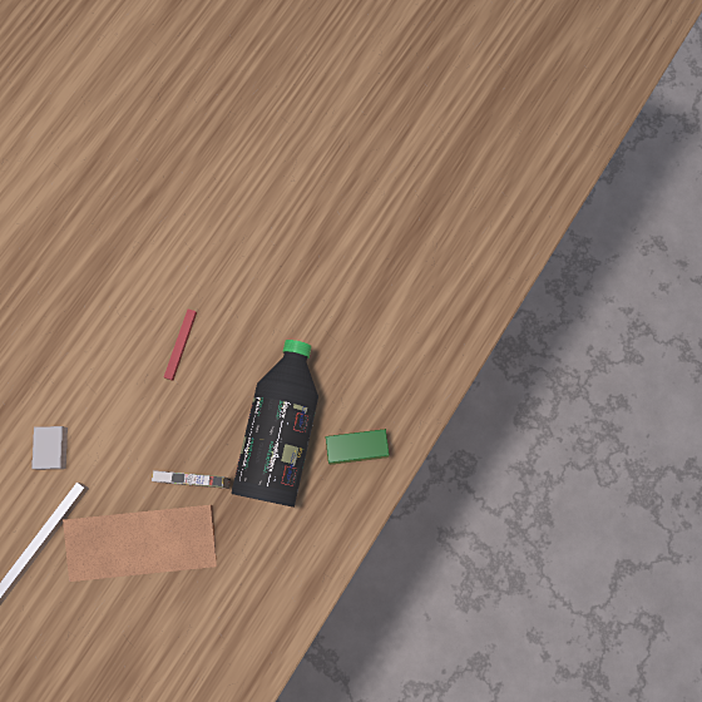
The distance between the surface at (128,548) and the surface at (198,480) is 4.5 in.
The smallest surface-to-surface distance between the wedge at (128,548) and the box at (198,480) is 0.7 in.
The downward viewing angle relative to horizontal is 78°.
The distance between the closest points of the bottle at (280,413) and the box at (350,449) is 0.6 in.
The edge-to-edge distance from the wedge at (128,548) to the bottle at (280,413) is 1.2 in.
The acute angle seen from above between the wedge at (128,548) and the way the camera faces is 89°.
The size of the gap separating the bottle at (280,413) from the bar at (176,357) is 4.0 in.
